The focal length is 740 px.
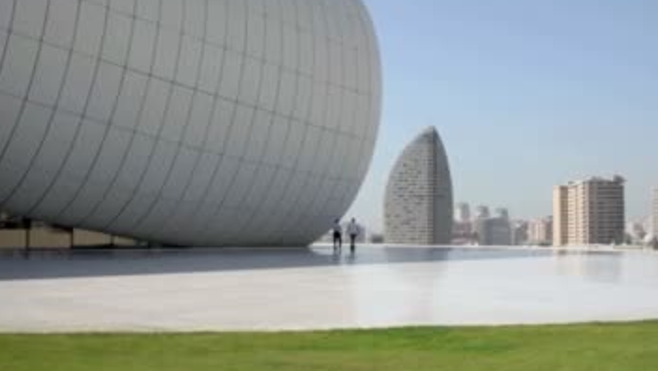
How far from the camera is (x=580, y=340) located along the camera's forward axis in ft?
24.7

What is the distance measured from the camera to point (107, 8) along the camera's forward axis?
25142 mm

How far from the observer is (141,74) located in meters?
26.2

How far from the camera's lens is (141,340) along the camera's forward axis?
7.59m

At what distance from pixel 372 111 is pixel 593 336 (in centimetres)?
2832

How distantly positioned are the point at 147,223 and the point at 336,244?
8.90 meters

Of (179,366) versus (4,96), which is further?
(4,96)

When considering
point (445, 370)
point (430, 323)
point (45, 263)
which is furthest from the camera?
point (45, 263)

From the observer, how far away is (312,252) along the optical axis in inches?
1268

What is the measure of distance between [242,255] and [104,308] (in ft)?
58.5

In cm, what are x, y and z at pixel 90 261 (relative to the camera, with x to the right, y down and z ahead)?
(-679, 216, 2232)

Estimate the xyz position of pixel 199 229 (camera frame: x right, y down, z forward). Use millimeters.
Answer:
(-5166, 1753, 30859)

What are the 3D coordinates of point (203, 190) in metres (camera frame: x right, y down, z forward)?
(-4.81, 0.16, 29.46)

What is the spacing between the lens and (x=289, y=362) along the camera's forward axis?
6.49 meters

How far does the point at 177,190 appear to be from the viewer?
94.2 ft

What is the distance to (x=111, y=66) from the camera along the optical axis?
25.5 metres

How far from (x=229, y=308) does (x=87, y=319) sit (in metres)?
2.06

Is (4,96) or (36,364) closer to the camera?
(36,364)

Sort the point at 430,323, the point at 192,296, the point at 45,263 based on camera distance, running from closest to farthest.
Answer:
1. the point at 430,323
2. the point at 192,296
3. the point at 45,263

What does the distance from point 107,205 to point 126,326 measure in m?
19.8

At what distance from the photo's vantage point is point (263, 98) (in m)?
30.1

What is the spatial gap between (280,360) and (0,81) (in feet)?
64.9

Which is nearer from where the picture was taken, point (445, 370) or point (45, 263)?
point (445, 370)
